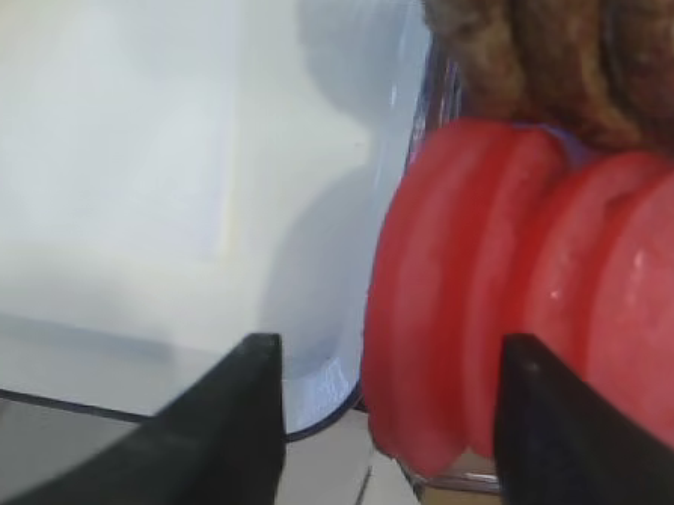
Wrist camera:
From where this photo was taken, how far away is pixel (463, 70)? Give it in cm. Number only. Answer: 16.2
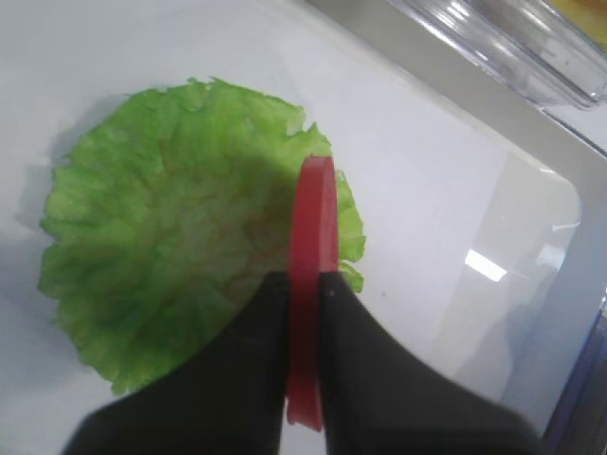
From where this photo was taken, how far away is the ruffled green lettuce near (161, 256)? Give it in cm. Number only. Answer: 17.0
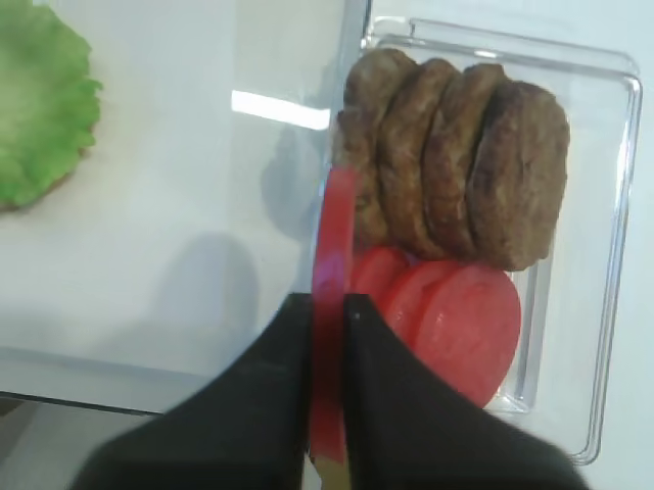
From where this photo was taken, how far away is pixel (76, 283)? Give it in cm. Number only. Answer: 26.0
